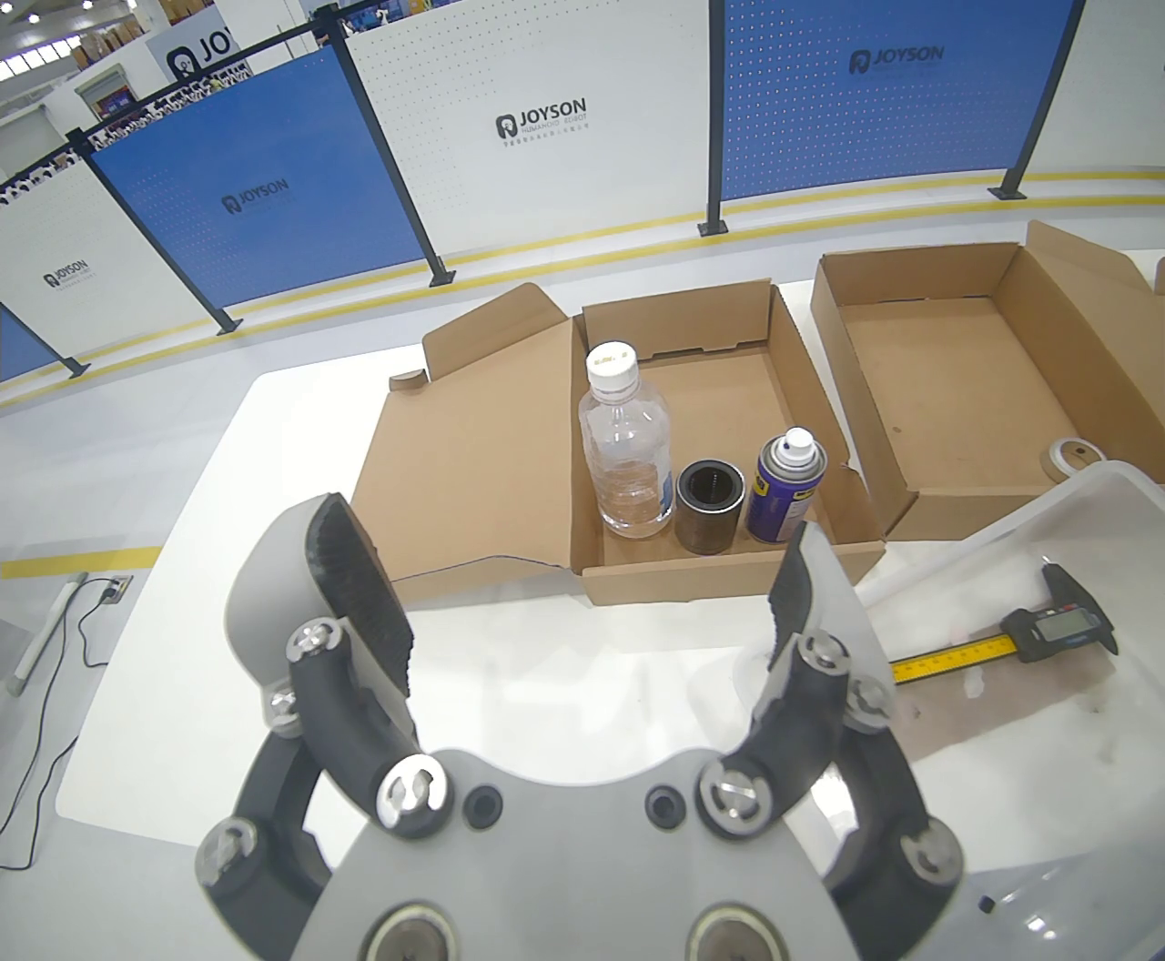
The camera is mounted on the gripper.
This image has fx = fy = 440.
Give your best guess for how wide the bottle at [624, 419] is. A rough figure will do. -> 0.06 meters.
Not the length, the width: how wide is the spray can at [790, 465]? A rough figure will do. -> 0.04 meters.
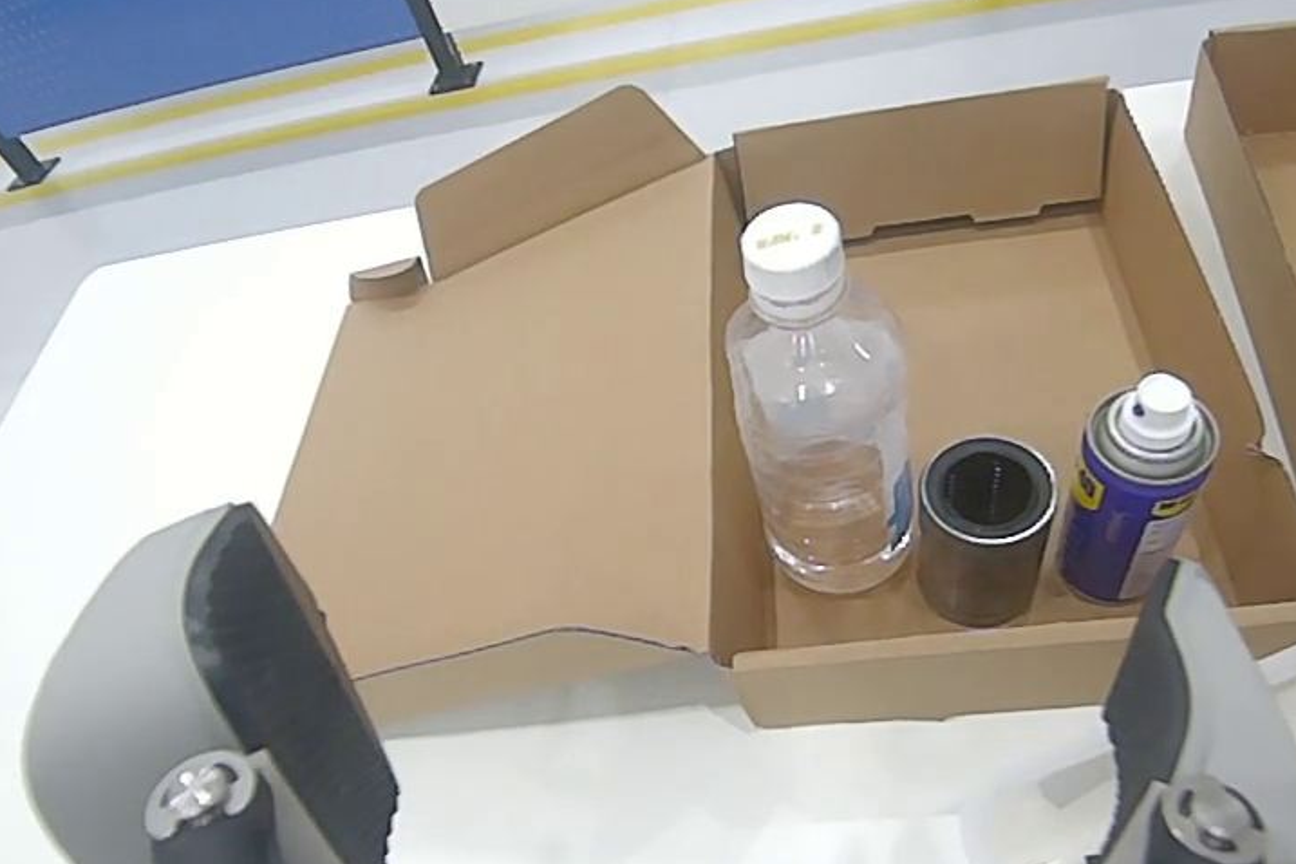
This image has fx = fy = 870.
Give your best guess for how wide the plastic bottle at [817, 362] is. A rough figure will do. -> 0.06 meters.
